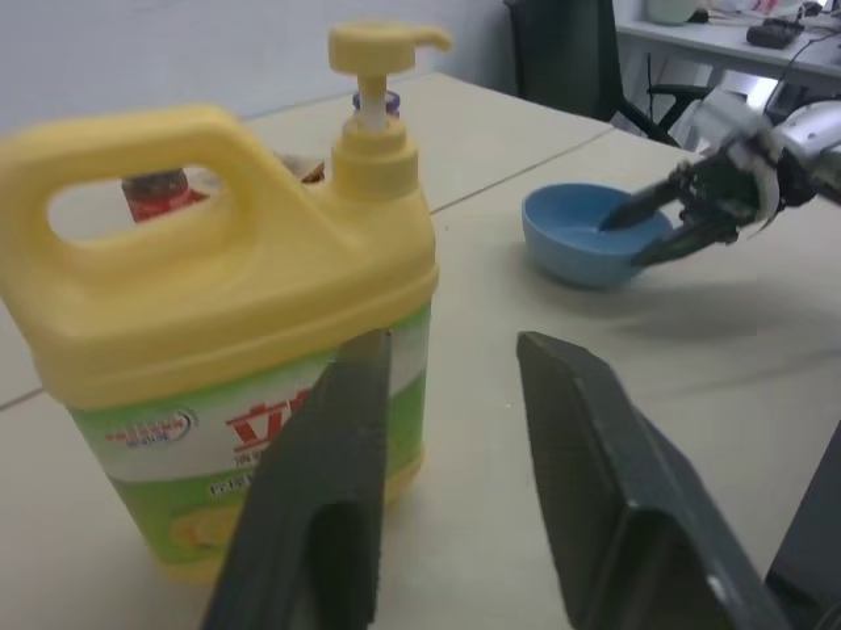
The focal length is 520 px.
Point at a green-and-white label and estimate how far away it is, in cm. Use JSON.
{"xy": [179, 456], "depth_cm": 16.0}
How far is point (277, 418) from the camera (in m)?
0.166
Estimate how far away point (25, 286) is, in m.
0.123
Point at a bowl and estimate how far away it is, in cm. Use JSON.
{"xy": [559, 242], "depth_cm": 39.3}
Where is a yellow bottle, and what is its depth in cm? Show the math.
Location: (181, 331)
Endpoints: (42, 380), (434, 250)
Size in pixels = sqrt((434 - 42)^2 + (380 - 250)^2) = 413 px
Actual size ≈ 11.4 cm
Depth = focal length * actual size / size in pixels = 520 * 11.4 / 413 = 14.4 cm
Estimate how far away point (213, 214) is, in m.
0.146
